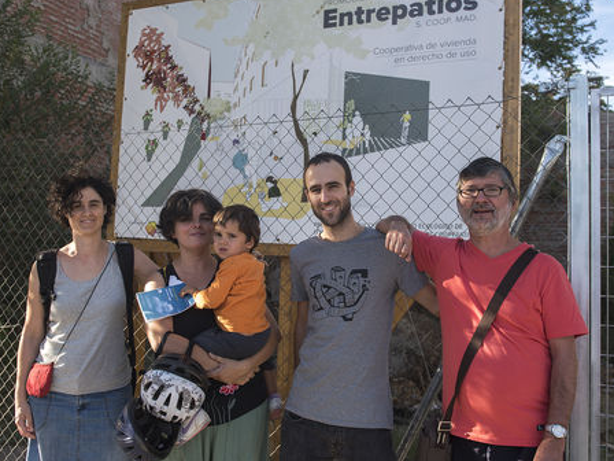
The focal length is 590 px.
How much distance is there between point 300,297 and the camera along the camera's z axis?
252cm

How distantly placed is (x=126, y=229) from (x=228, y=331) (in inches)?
86.8

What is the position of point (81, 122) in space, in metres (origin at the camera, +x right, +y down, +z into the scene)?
(-2.30, -1.10, 6.06)

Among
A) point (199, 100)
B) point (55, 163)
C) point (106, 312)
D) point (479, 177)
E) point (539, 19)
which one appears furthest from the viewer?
point (539, 19)

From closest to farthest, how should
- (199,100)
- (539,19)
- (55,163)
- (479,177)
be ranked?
(479,177), (199,100), (55,163), (539,19)

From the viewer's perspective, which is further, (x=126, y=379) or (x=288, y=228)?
(x=288, y=228)

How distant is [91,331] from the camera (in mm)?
2617

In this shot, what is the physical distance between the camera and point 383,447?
223cm

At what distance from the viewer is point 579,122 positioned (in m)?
2.41

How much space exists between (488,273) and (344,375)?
25.7 inches

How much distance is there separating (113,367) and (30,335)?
40 centimetres

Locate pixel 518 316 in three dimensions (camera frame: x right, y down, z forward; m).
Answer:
(0.72, 0.29, 2.03)

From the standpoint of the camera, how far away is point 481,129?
3286 mm

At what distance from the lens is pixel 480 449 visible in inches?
81.0

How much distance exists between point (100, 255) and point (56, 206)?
32 centimetres

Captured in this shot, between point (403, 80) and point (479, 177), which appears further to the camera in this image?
point (403, 80)

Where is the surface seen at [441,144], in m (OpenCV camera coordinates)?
(0.77, -0.49, 3.40)

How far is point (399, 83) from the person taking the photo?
3.54 meters

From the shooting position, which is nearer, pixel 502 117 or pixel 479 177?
pixel 479 177

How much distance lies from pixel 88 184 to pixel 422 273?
5.12 ft

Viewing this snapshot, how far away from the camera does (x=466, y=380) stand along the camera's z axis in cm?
209

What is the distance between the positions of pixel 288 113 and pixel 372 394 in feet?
7.08

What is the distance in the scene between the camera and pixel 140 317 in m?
4.25
